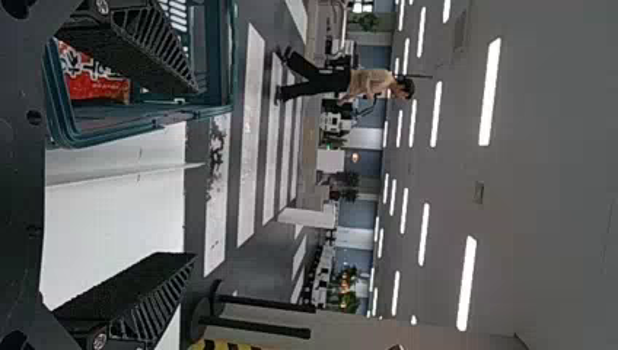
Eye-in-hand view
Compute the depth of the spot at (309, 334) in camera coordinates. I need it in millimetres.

2277

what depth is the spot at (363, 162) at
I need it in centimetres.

1429.5

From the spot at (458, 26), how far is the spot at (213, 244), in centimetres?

511.6

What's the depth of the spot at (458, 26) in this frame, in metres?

5.178

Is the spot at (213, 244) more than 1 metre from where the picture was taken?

Yes.

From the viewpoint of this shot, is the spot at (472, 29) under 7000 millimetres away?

Yes.

